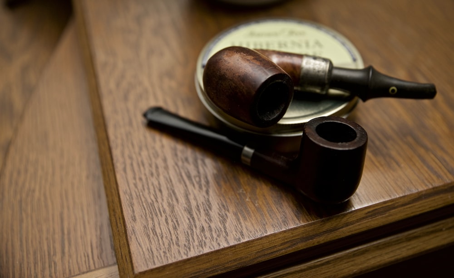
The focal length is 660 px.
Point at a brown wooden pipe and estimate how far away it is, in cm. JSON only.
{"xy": [284, 73], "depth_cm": 34.5}
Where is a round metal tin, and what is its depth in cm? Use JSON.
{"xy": [288, 43], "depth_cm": 45.0}
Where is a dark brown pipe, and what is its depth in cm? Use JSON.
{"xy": [302, 171], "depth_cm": 34.6}
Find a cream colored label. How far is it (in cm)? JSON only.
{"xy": [289, 40], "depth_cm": 45.3}
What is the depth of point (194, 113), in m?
0.43
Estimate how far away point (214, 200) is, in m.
0.37
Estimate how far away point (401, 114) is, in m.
0.42
